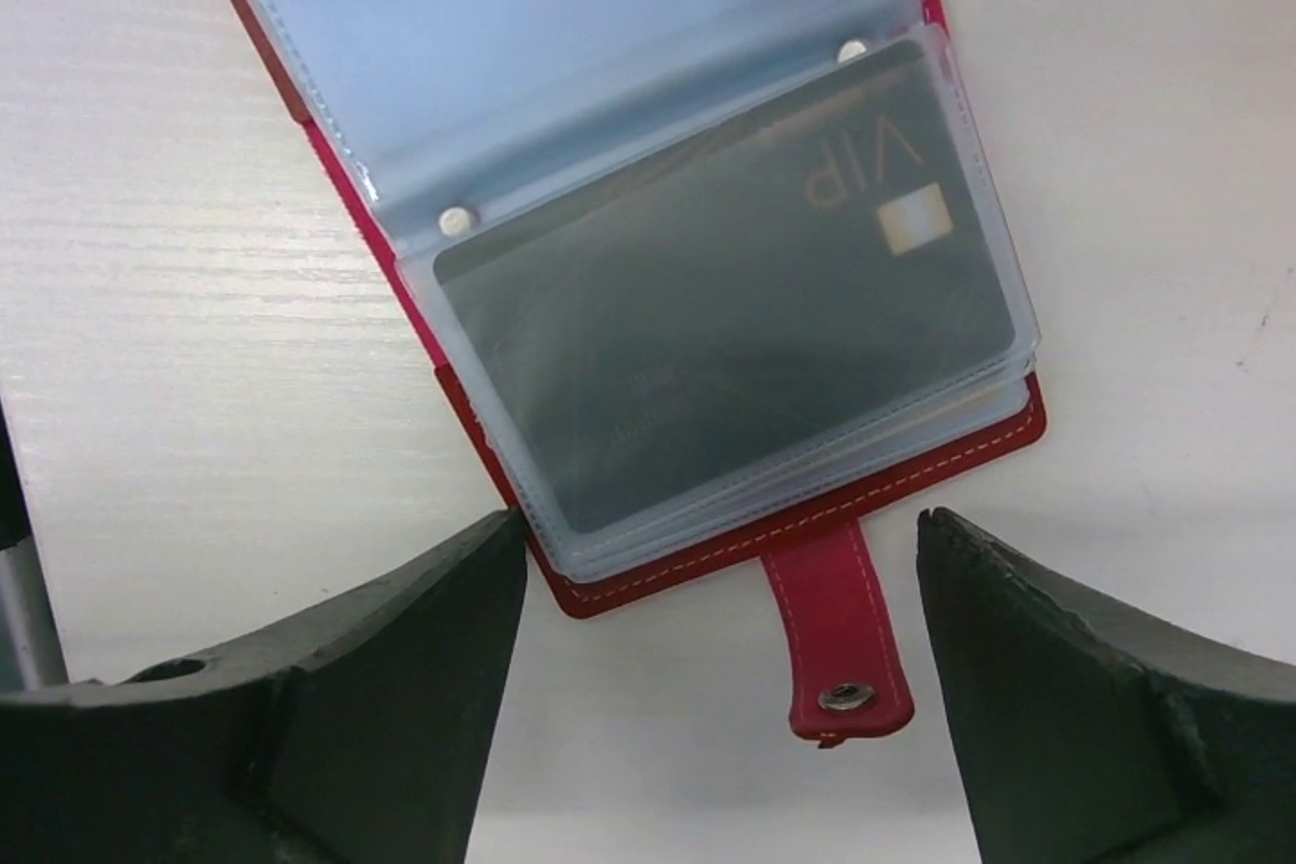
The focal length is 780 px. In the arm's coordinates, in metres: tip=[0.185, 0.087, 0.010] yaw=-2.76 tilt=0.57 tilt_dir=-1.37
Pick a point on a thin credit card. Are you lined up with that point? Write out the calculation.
Thin credit card: pixel (744, 296)
Going straight down, the gripper lands at: (718, 522)
Error right in the picture ≈ 0.004 m
Error up in the picture ≈ 0.044 m
Picture right, in the arm's axes = (cos(yaw), sin(yaw)) = (cos(-2.76), sin(-2.76)) = (-0.928, -0.372)
Picture up, in the arm's axes = (-sin(yaw), cos(yaw)) = (0.372, -0.928)
Move = error right × picture right + error up × picture up = 0.004 × (-0.928, -0.372) + 0.044 × (0.372, -0.928) = (0.013, -0.042) m
Target = tip + move = (0.185, 0.087) + (0.013, -0.042) = (0.198, 0.045) m
Distance to move = √(0.013² + (-0.042)²) = 0.044 m
Lined up (within 0.02 m)? 0.044 ≥ 0.02, so no
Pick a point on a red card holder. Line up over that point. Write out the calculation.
Red card holder: pixel (801, 539)
Going straight down, the gripper lands at: (718, 522)
Error right in the picture ≈ 0.018 m
Error up in the picture ≈ -0.007 m
Picture right, in the arm's axes = (cos(yaw), sin(yaw)) = (cos(-2.76), sin(-2.76)) = (-0.928, -0.372)
Picture up, in the arm's axes = (-sin(yaw), cos(yaw)) = (0.372, -0.928)
Move = error right × picture right + error up × picture up = 0.018 × (-0.928, -0.372) + (-0.007) × (0.372, -0.928) = (-0.019, 0.000) m
Target = tip + move = (0.185, 0.087) + (-0.019, 0.000) = (0.166, 0.087) m
Distance to move = √((-0.019)² + 0.000²) = 0.019 m
Lined up before the move (within 0.02 m)? 0.019 < 0.02, so yes
